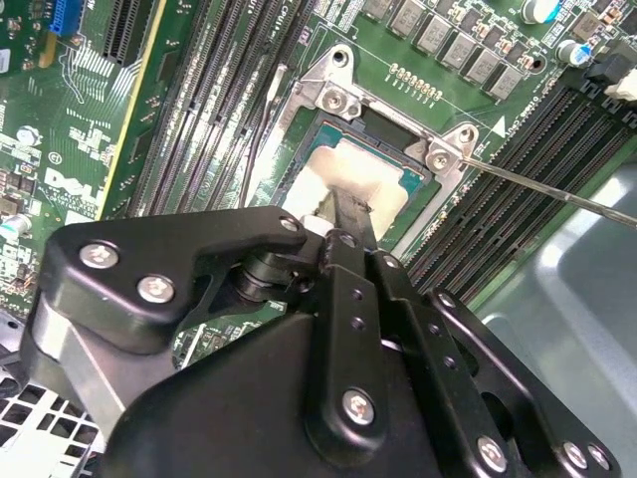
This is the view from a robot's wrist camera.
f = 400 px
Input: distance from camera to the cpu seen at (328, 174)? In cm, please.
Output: 15 centimeters
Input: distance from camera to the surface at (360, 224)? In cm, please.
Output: 14 centimeters
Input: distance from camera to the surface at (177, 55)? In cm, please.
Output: 13 centimeters
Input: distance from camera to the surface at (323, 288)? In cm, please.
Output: 9 centimeters
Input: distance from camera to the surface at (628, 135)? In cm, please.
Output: 15 centimeters
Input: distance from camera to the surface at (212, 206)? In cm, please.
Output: 17 centimeters
